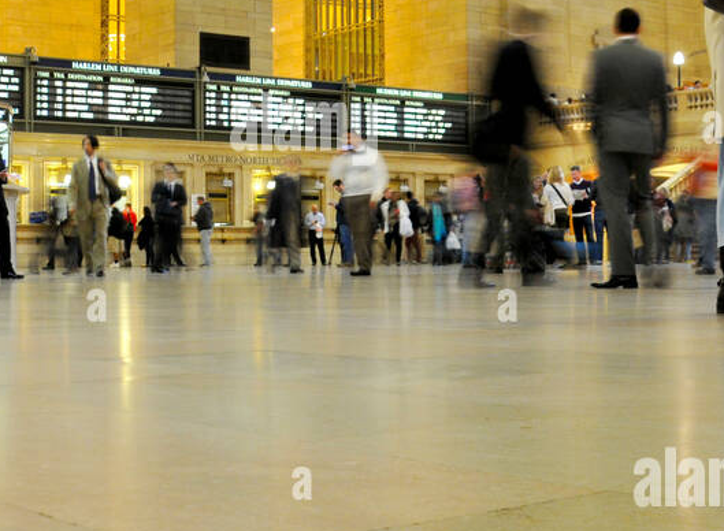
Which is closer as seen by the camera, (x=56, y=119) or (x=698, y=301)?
(x=698, y=301)

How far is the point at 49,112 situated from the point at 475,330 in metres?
15.1

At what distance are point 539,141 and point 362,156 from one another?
8.95 feet

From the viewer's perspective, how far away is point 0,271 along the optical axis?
11899 millimetres

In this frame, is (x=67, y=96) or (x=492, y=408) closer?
(x=492, y=408)

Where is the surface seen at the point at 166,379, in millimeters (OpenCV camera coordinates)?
(-455, 264, 2838)

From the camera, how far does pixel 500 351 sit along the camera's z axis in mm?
3524

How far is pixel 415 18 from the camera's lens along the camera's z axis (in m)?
25.4

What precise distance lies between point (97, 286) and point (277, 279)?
2320 millimetres

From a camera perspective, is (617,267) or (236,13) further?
(236,13)

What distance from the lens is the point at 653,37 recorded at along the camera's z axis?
2825 cm

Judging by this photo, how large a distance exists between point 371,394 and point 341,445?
64cm

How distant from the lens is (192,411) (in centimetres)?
229

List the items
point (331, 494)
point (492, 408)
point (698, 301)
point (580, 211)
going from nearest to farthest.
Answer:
point (331, 494) → point (492, 408) → point (698, 301) → point (580, 211)

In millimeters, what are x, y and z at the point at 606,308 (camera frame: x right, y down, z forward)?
(1085, 187, 5517)

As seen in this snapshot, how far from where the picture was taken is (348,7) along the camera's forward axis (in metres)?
29.7

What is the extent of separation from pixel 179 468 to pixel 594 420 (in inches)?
30.7

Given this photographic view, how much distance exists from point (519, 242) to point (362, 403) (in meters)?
6.27

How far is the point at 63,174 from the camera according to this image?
1826cm

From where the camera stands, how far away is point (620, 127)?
24.5ft

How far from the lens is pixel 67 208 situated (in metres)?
15.4

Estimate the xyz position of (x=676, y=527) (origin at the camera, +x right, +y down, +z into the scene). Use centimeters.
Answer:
(33, 28, 134)

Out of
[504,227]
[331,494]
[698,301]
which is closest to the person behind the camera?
[331,494]
